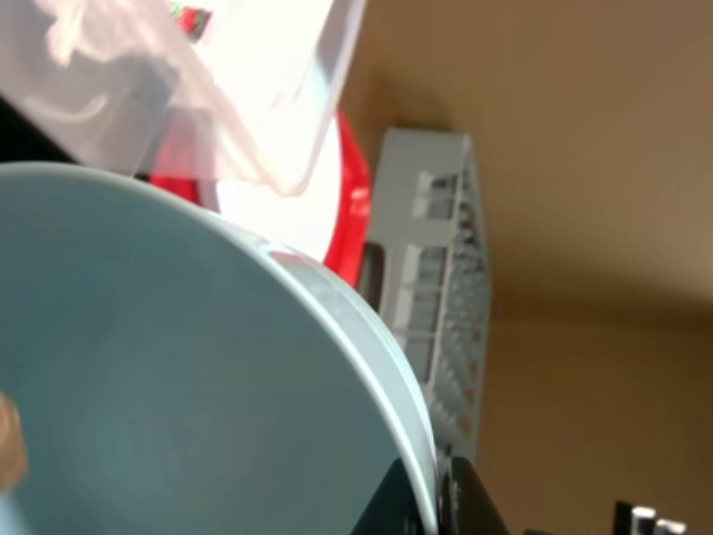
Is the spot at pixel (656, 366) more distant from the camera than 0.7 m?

Yes.

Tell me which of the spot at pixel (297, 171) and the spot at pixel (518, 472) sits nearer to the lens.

spot at pixel (297, 171)

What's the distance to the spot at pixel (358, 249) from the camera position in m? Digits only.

0.581

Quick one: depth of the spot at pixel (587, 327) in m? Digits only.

0.987

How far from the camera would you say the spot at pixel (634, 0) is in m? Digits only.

0.489

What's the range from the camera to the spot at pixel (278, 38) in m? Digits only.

0.277

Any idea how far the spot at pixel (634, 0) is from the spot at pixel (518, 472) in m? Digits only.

0.741

